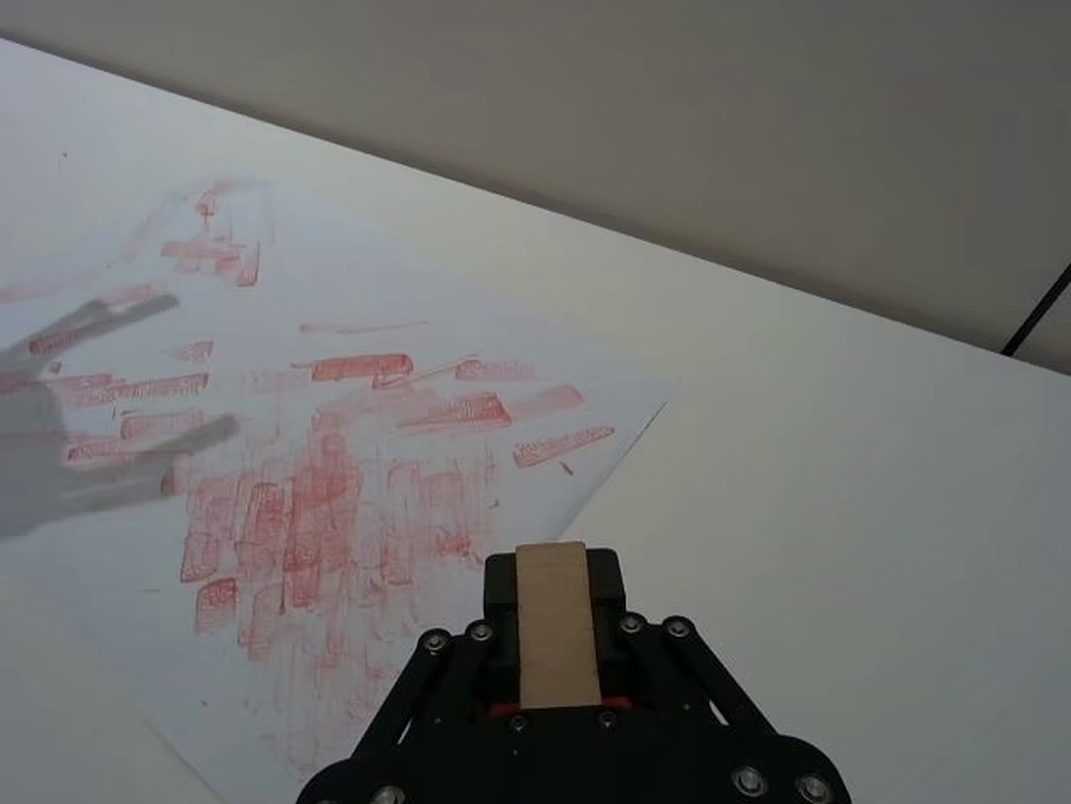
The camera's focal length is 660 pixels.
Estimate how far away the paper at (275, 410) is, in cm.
27.4
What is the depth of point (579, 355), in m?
0.29
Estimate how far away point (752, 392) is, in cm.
27.7
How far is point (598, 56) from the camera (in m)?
0.30
